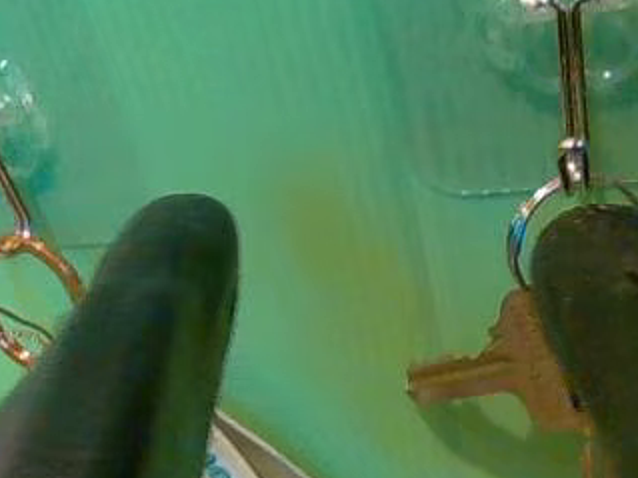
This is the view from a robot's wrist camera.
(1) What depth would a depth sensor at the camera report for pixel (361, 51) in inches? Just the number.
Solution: 4.6
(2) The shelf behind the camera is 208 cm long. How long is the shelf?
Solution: The shelf is 208 cm long.
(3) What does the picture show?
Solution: Two dark gripper fingers are in front of a green surface with metal hooks, and a brass-coloured key hangs from a ring on the right.
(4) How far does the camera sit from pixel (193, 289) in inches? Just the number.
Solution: 3.4
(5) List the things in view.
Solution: Key, metal rings, hooks, gripper fingers, printed paper
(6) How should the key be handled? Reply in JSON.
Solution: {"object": "key", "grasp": "grip its flat sides gently", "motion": "lift the ring clear of the hook before pulling away"}
